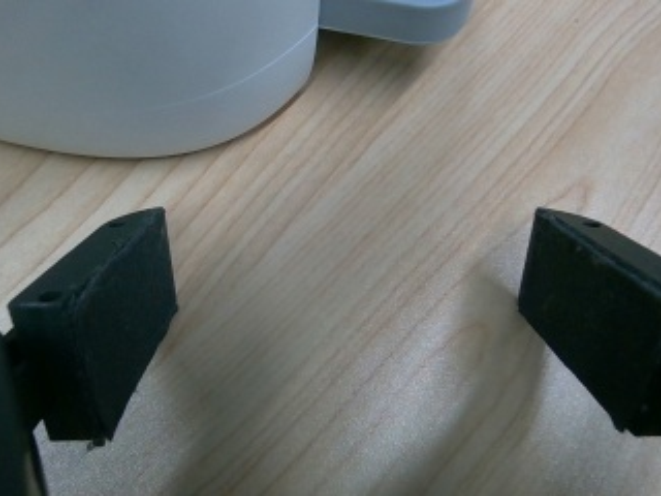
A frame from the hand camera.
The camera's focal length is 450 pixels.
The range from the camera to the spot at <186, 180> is 11.3 cm.
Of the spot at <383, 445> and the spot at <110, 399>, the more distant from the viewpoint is the spot at <383, 445>.
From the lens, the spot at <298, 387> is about 9.4 cm away.
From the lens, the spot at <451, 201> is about 11.4 cm away.
